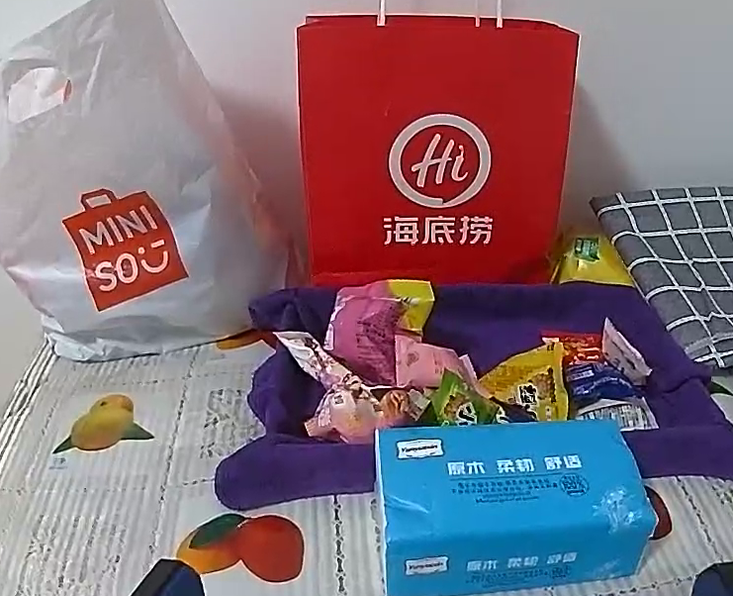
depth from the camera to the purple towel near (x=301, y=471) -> 15 in
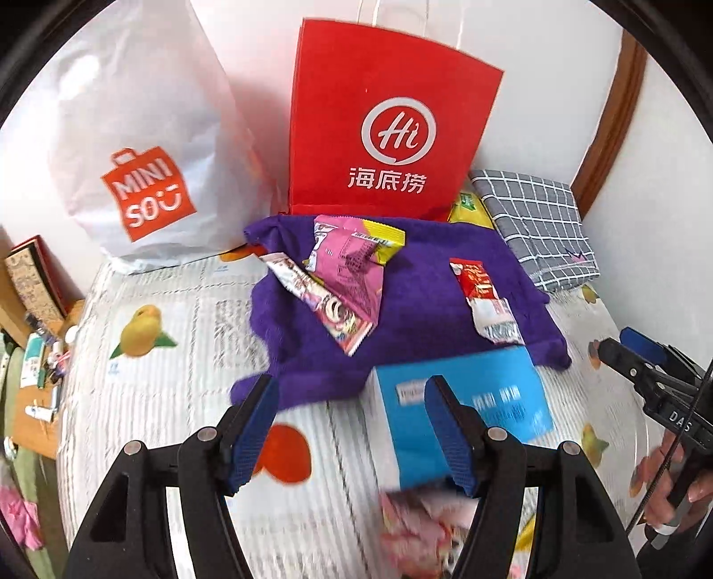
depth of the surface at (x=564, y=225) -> 17 in
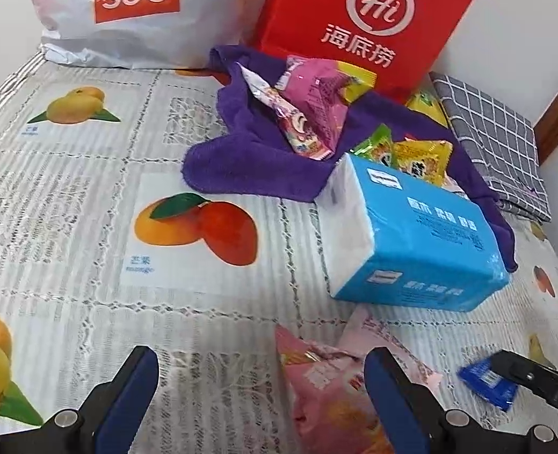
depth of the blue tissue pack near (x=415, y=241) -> 8 in
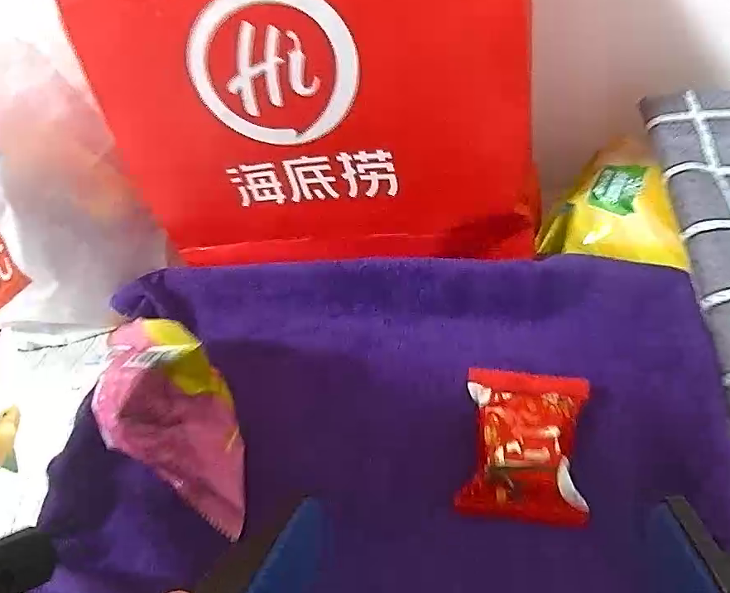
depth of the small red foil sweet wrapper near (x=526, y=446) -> 8 in
